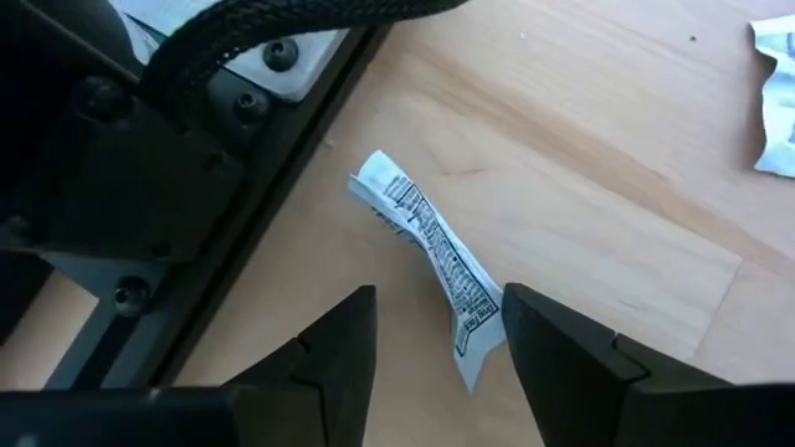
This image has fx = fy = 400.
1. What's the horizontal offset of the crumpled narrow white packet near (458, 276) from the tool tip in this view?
About 0.6 cm to the right, I think.
